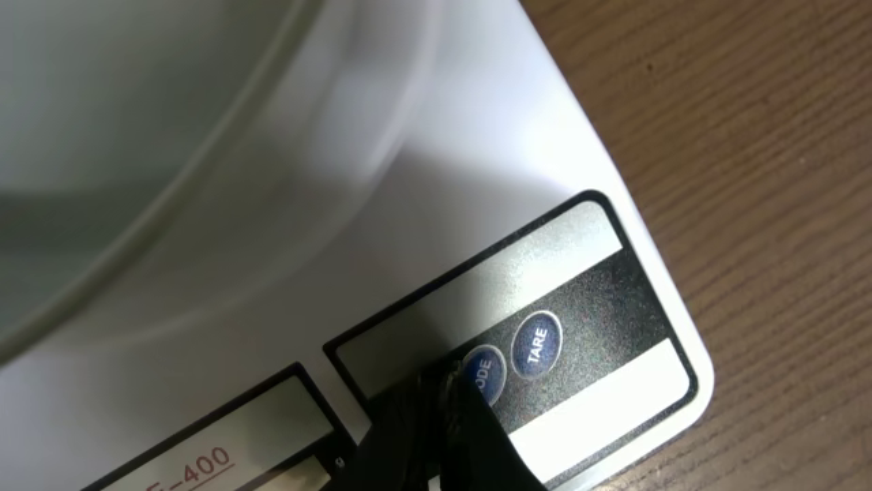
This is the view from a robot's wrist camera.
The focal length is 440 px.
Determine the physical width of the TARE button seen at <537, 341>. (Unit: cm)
1.1 centimeters
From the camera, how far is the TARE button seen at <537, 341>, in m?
0.097 meters
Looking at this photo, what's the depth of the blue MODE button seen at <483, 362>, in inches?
3.8 inches
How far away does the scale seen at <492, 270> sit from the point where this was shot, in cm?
9.4 centimeters
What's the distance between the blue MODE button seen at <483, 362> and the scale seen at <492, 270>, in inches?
0.8 inches
